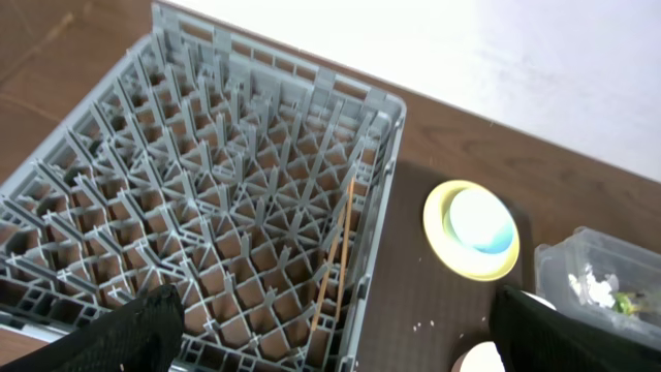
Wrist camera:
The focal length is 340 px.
pixel (354,73) camera distance ... 733mm
closer one (pixel (422,334), pixel (381,38)) ... pixel (422,334)
farther from camera (pixel (217,99) vs pixel (584,180)) ... pixel (584,180)
depth reading for pixel (222,249) ... 489mm
camera range to pixel (198,247) ... 479mm
spatial distance pixel (354,73) to pixel (381,38) ... 97mm
point-to-point distance pixel (217,99)–pixel (584,180) ... 788mm
